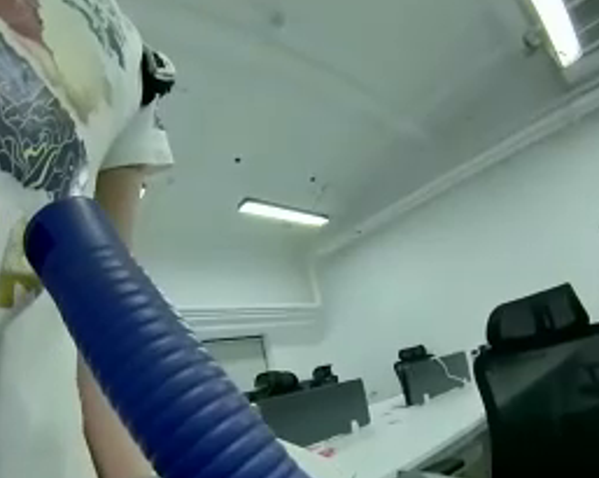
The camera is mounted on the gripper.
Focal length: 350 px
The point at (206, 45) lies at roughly 2.75 m from the camera.
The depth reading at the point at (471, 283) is 4.01 m.
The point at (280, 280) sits 5.58 m from the camera.
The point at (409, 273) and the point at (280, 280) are 2.03 m apart.
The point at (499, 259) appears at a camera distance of 3.80 m.
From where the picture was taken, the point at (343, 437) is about 1.48 m away.
